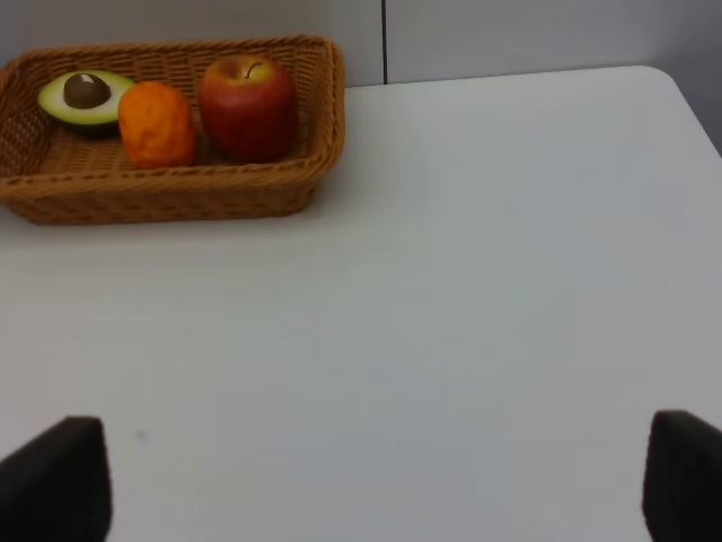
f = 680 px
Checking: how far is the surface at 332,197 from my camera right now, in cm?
56.7
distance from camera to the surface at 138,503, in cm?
39.2
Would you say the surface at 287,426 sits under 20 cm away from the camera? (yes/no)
no
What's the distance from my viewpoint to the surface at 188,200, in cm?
52.1
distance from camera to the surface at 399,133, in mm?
624
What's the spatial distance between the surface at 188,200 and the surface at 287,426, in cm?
20.0
